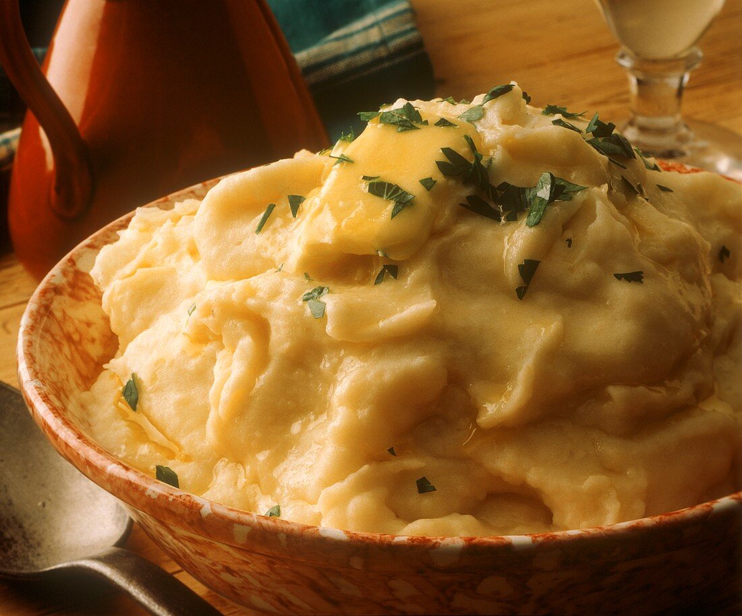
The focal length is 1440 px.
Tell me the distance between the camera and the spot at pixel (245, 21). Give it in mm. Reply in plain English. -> Roughly 509 mm.
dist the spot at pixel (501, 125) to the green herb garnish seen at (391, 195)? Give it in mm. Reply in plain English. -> Just about 42 mm.
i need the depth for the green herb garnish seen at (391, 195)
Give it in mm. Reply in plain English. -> About 347 mm from the camera.
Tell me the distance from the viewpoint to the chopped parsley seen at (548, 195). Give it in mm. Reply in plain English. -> I'd say 350 mm.
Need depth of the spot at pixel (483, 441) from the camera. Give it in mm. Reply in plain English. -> Estimated at 334 mm.
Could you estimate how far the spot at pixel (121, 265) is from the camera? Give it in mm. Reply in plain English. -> It's 400 mm away.
